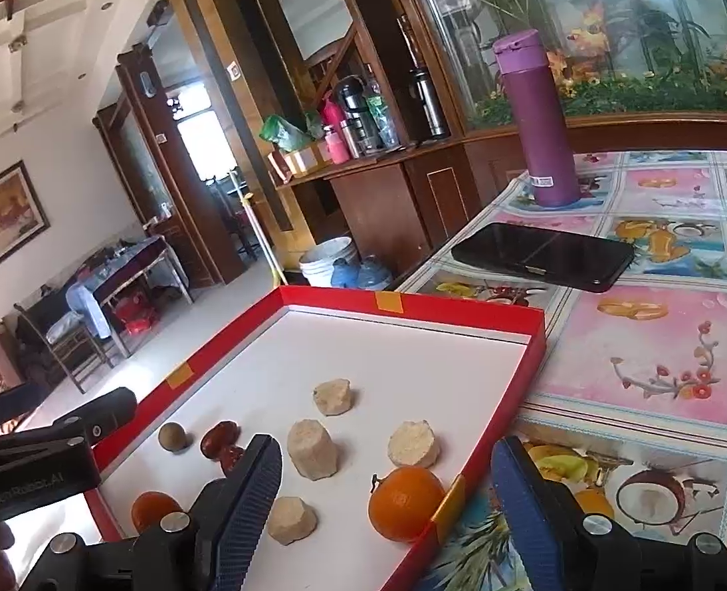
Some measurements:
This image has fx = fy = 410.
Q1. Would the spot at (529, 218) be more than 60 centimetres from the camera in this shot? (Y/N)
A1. N

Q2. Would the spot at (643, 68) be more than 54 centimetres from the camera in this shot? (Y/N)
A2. Y

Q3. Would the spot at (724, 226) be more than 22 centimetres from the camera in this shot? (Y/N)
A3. Y

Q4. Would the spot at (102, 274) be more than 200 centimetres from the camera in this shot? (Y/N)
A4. Y

